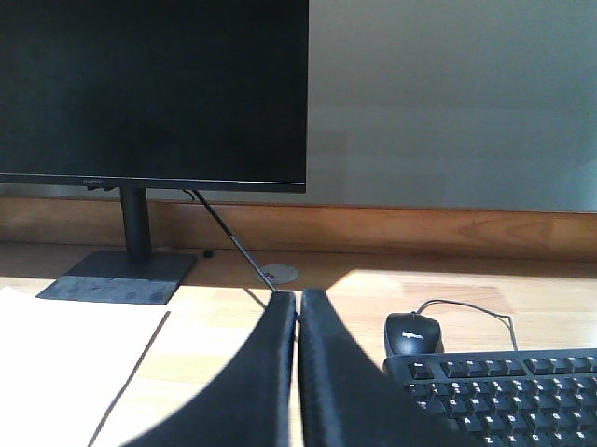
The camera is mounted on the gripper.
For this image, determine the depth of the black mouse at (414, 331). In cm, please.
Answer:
The black mouse at (414, 331) sits about 48.9 centimetres away.
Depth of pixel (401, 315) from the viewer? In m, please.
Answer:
Around 0.531 metres.
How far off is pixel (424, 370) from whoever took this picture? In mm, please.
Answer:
I'd say 429 millimetres.
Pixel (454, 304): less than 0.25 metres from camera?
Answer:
No.
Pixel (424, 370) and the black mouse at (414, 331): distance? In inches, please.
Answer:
That's roughly 2.5 inches.
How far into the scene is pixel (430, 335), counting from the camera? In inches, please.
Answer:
Depth: 19.0 inches.
